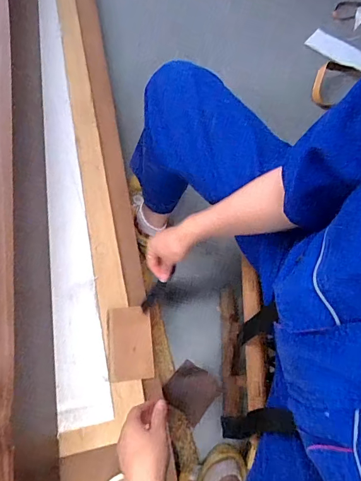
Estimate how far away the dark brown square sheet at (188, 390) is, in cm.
84.2
